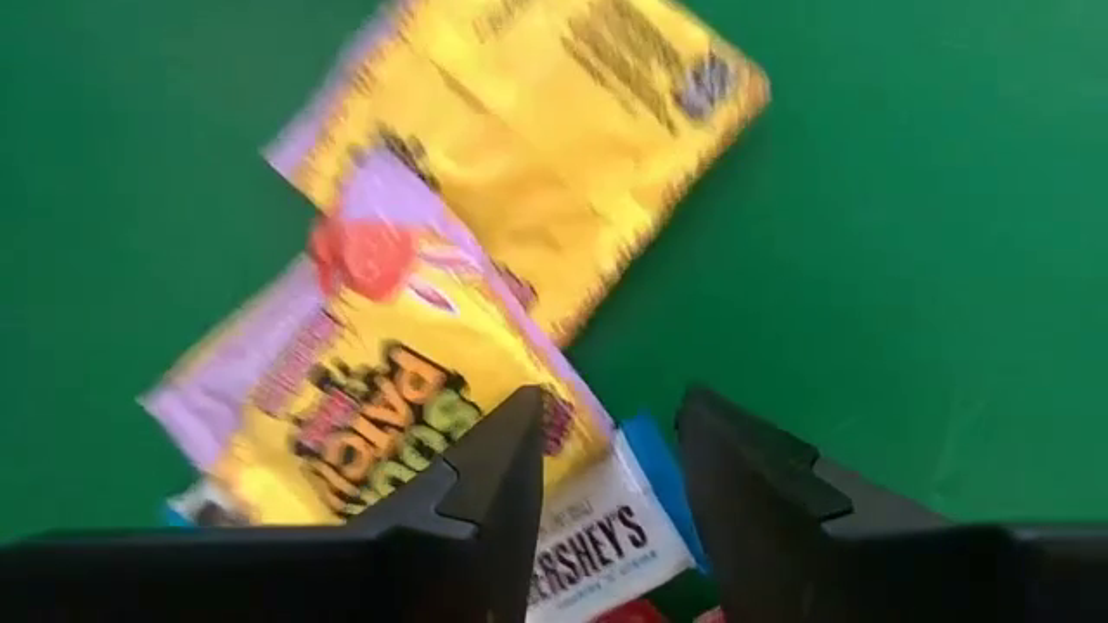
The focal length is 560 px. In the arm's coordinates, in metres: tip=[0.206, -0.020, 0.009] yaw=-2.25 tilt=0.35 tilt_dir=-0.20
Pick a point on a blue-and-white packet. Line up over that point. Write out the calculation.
Blue-and-white packet: pixel (598, 537)
Where the gripper would land: (622, 400)
Error right in the picture ≈ -0.004 m
Error up in the picture ≈ -0.025 m
Picture right, in the arm's axes = (cos(yaw), sin(yaw)) = (cos(-2.25), sin(-2.25)) = (-0.628, -0.778)
Picture up, in the arm's axes = (-sin(yaw), cos(yaw)) = (0.778, -0.628)
Move = error right · picture right + error up · picture up = -0.004 · (-0.628, -0.778) + (-0.025) · (0.778, -0.628) = (-0.017, 0.019) m
Target = tip + move = (0.206, -0.020) + (-0.017, 0.019) = (0.189, -0.001) m
Length of the move = √((-0.017)² + 0.019²) = 0.025 m
Already lined up (within 0.02 m)? 0.025 ≥ 0.02, so no
